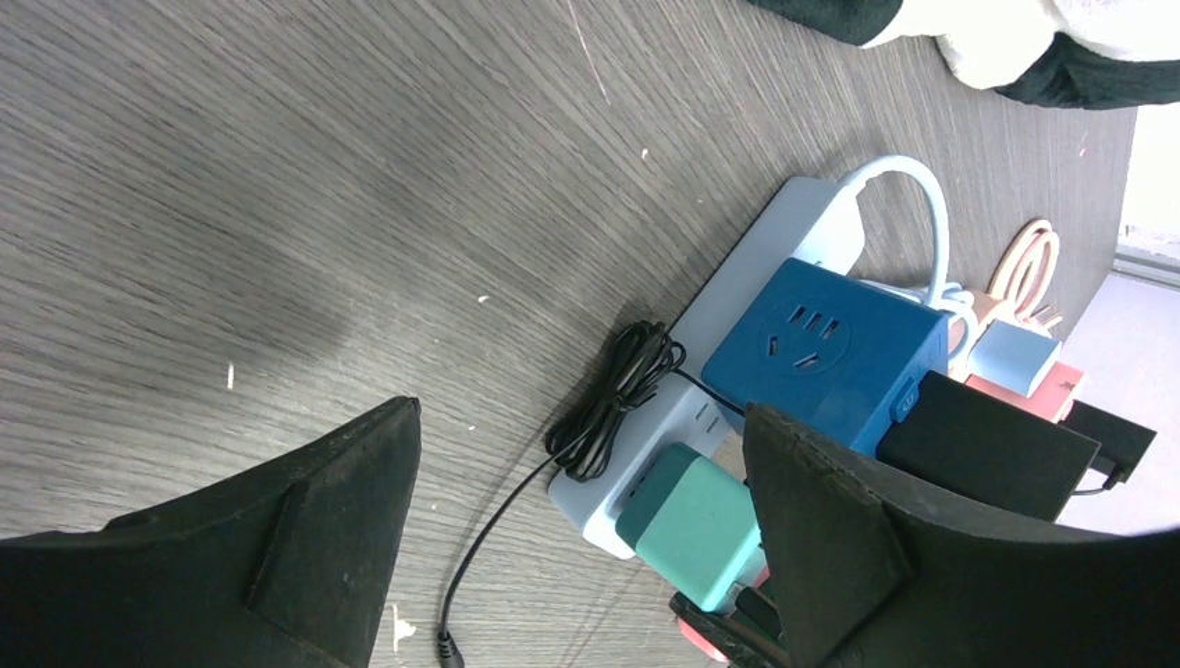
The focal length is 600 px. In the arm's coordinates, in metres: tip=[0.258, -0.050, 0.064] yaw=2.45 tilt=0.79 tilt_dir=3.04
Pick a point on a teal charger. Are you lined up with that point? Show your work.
Teal charger: at (686, 525)
Where the gripper would land if it went straight down: (472, 337)
Gap right in the image ≈ 0.042 m
Gap up in the image ≈ -0.061 m
Image right, in the arm's axes = (cos(yaw), sin(yaw)) = (cos(2.45), sin(2.45)) = (-0.770, 0.638)
Image up, in the arm's axes = (-sin(yaw), cos(yaw)) = (-0.638, -0.770)
Move = gap right × image right + gap up × image up = 0.042 × (-0.770, 0.638) + (-0.061) × (-0.638, -0.770) = (0.007, 0.074) m
New position = tip + move = (0.258, -0.050) + (0.007, 0.074) = (0.265, 0.024) m
Distance to move = √(0.007² + 0.074²) = 0.074 m
Lined up (within 0.02 m)? 0.074 ≥ 0.02, so no
